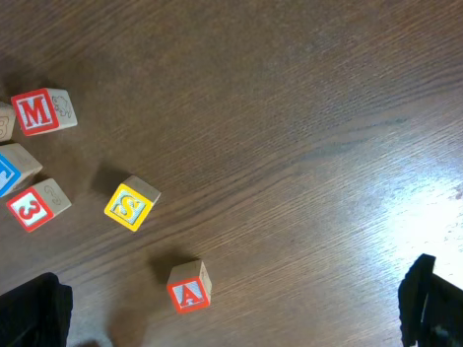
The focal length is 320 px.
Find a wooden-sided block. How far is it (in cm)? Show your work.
Location: (189, 286)
Edges: (182, 264), (196, 309)
Span in pixels = √((196 - 182)² + (309 - 264)²) = 47 px
Real span ≈ 4.1 cm
Depth = focal length · real span / span in pixels = 320 · 4.1 / 47 = 27.9 cm
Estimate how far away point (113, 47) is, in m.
0.258
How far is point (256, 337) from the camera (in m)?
0.317
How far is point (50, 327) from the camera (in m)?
0.084
